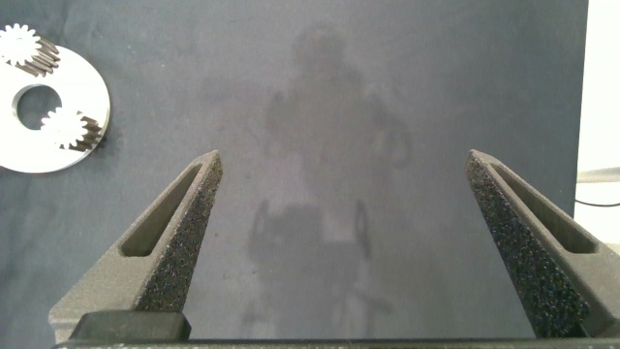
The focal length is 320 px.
Prompt: How far away does the spot at pixel (242, 59) sit from the point where this was shot, in cm? Roughly is fine. Leave out the unit.
Response: 36

Prompt: distance camera the spot at pixel (577, 139)
Answer in cm. Roughly is fine. Leave out the unit.
Response: 38

Prompt: How much distance separates the camera from the spot at pixel (185, 282), in cm? Roughly is fine. Leave out the unit.
Response: 9

Prompt: Tell me the distance from the camera to the spot at pixel (198, 61). Answer in cm. Roughly is fine. Leave out the unit.
Response: 35

Prompt: Let me know the depth of the spot at pixel (480, 244). Answer in cm. Roughly is fine. Leave out the unit.
Response: 36

Prompt: What's the distance from my viewpoint to the spot at pixel (0, 228), in cm? Roughly is fine. Leave out the unit.
Response: 33

Prompt: How far is the spot at pixel (573, 48) away from the spot at pixel (577, 139), in cm? Roughly is fine. Leave out the unit.
Response: 11

Prompt: What's the length of the vector from the spot at pixel (0, 228) to the spot at pixel (198, 61), in cm? Roughly is fine. Leave out the unit.
Response: 27

